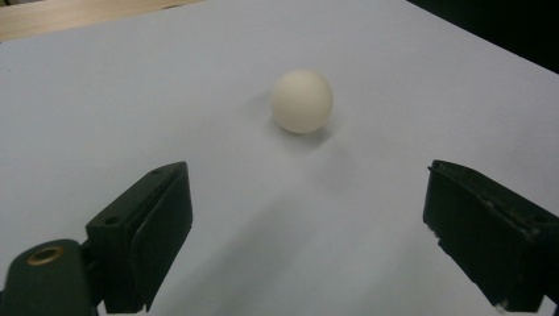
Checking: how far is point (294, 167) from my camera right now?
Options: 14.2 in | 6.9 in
6.9 in
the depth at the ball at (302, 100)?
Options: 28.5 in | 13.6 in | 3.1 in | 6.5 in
6.5 in
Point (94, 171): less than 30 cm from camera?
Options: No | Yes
Yes
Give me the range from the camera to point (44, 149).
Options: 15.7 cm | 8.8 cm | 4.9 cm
15.7 cm
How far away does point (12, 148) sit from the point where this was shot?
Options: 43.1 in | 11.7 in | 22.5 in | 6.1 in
6.1 in
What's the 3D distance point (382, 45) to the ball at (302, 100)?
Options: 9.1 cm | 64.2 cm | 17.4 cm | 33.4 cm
17.4 cm
